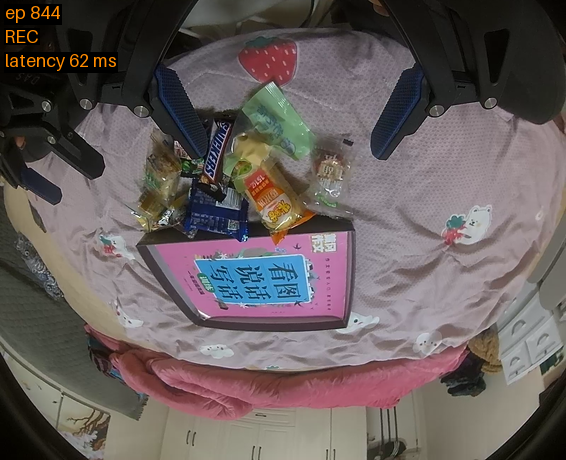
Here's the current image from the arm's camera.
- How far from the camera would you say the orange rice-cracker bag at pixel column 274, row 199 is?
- 206 mm
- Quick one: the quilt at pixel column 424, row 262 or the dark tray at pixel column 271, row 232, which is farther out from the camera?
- the quilt
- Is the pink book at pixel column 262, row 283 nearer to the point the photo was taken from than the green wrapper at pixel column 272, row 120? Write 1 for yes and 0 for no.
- 0
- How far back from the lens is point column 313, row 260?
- 294 mm
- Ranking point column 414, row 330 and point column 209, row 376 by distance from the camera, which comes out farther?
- point column 209, row 376
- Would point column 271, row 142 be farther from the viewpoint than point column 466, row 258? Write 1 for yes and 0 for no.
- 0
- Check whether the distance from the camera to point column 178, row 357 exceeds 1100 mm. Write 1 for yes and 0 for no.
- 0
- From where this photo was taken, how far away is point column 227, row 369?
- 669 mm
